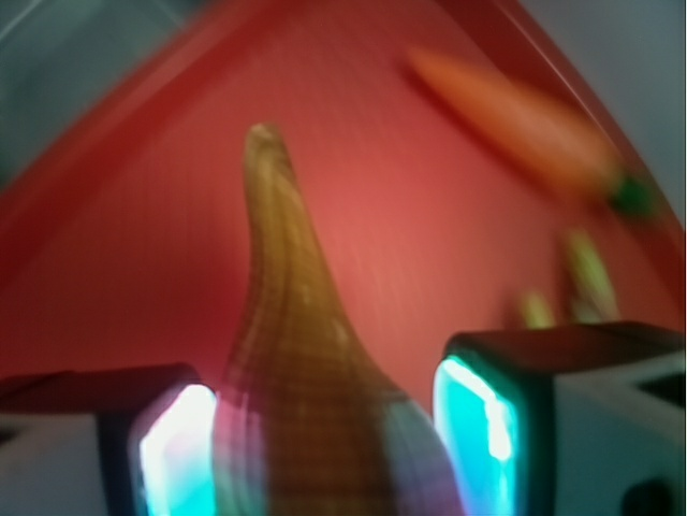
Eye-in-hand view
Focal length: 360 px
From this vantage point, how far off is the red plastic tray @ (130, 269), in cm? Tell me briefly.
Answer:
Depth: 12.5 centimetres.
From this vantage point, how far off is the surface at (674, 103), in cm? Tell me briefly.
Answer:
Depth: 11.8 centimetres.
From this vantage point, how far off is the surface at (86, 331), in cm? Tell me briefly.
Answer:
Depth: 12.3 centimetres.
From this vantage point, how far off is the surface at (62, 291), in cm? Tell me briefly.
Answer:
Depth: 12.1 centimetres.
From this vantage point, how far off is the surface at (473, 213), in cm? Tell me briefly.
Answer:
Depth: 14.5 centimetres.
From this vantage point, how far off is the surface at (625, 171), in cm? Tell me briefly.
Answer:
Depth: 13.7 centimetres.
